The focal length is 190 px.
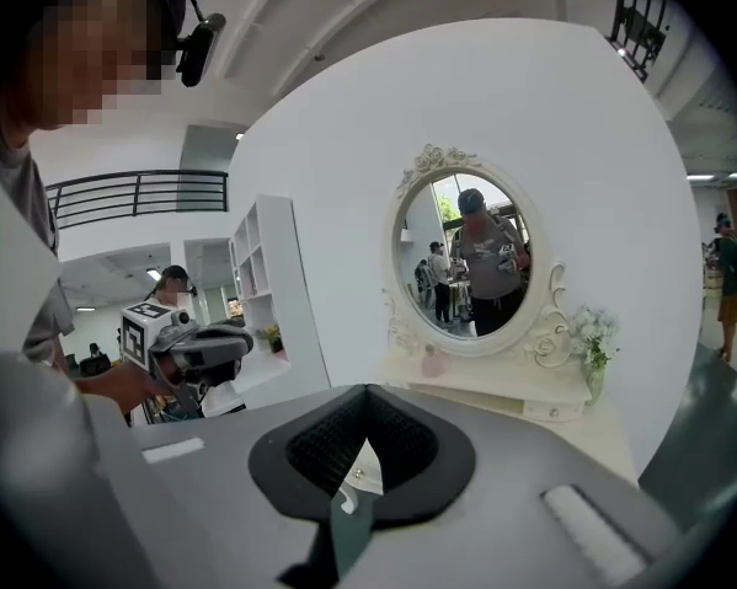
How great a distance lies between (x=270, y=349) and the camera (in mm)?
1576

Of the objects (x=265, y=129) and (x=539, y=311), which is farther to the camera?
(x=265, y=129)

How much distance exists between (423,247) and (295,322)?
3.196 ft

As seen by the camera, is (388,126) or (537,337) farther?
(388,126)

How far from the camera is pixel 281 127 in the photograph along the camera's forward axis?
3.923ft

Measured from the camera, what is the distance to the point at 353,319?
100.9 cm

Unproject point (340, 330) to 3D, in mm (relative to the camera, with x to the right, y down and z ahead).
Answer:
(-172, 218, 1119)

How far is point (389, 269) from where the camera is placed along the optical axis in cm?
74.1

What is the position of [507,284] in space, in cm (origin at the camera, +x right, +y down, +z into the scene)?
(43.9, -2.8, 50.9)

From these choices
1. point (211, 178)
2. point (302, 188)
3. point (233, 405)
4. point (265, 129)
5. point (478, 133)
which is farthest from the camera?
point (211, 178)

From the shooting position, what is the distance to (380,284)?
0.820 m

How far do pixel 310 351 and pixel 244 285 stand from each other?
920 mm

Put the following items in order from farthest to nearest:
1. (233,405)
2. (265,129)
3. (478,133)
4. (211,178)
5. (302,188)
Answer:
1. (211,178)
2. (265,129)
3. (302,188)
4. (233,405)
5. (478,133)

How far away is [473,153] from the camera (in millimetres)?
450

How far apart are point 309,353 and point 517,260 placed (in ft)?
4.292

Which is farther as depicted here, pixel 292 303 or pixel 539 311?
pixel 292 303

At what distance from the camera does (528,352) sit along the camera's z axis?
1.522 feet

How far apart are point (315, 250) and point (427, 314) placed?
78.8 centimetres

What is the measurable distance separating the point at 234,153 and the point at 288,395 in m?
3.603

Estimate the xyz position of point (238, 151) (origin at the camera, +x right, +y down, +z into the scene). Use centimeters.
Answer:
(-201.1, -217.2, 206.6)

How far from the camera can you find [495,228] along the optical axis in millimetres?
497

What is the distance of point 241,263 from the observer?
4.786ft

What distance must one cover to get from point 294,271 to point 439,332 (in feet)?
3.348
